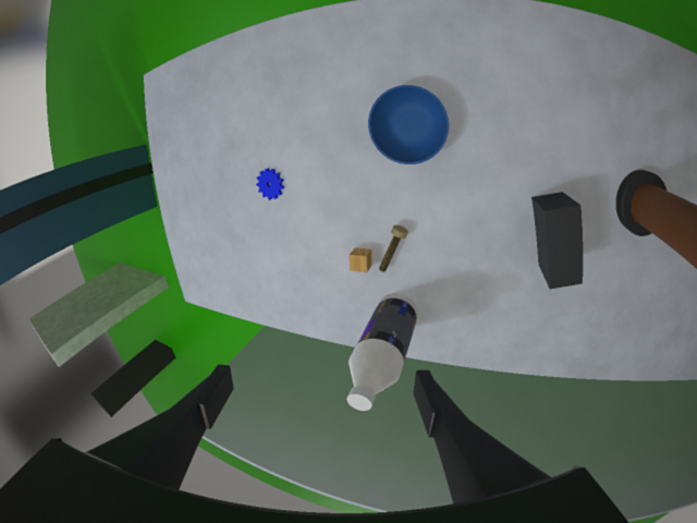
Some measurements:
i need the depth for the bowl at (408, 124)
Report lengths in centimeters. Roughly is fine. Answer: 35 cm
How far does the camera sit from the surface at (321, 226)? Report lengths in centimeters. Roughly is fine. Answer: 46 cm
Work out how far the cube at (361, 259) is from the camera's viewpoint. Report lengths in centimeters. Roughly is fine. Answer: 43 cm
Which one is more distant from the lens: the block at (559, 239) or the gear at (273, 182)? Answer: the gear
